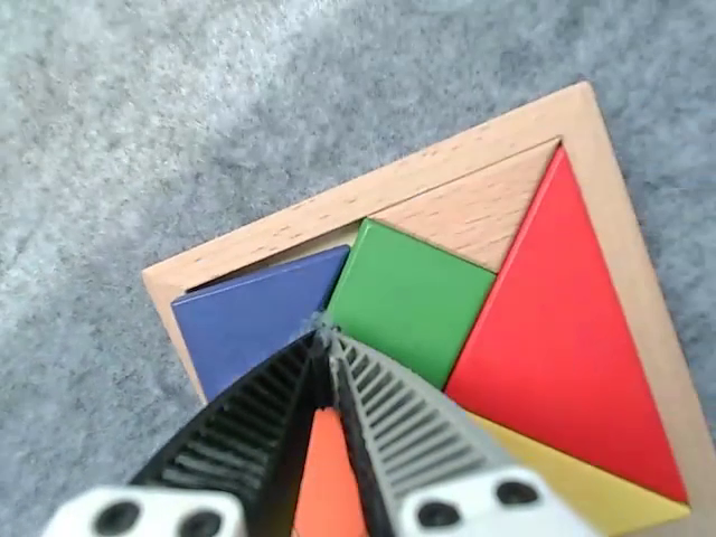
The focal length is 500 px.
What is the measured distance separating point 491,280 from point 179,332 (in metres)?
0.082

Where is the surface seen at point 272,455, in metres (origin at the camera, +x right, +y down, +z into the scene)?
(-0.015, 0.033, 0.089)

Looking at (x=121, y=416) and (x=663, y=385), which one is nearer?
(x=663, y=385)

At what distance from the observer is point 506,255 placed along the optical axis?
12.2 cm

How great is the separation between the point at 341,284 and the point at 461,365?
0.036 m

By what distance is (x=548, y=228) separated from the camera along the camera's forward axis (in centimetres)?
11.9

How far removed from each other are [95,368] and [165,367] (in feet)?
0.070

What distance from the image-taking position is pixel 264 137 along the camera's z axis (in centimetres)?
13.2

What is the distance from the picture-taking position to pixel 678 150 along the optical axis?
0.122 meters

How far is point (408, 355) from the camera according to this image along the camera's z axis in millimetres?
128

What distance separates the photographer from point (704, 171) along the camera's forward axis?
0.122m

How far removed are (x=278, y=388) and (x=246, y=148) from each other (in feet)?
0.211

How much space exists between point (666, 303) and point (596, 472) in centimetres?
4.6

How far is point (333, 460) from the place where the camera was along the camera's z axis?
0.135 meters

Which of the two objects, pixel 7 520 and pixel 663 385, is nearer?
pixel 663 385

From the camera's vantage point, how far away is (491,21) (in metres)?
0.121

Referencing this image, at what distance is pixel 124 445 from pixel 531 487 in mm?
124

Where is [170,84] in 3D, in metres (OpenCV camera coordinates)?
(-0.049, -0.048, 0.133)

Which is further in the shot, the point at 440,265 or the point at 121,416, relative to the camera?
the point at 121,416

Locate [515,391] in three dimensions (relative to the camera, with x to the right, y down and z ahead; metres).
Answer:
(0.040, 0.030, 0.127)

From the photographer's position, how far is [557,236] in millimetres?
120
